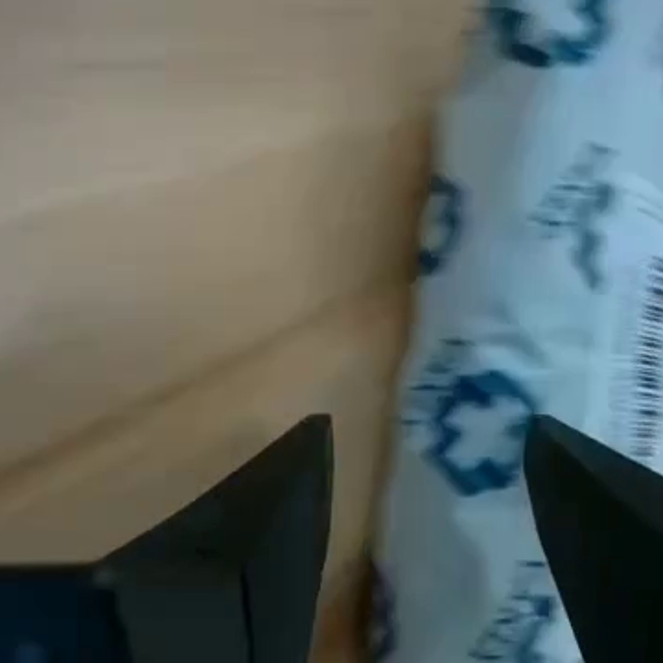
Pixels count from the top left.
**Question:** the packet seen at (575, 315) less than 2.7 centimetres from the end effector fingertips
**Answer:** nope

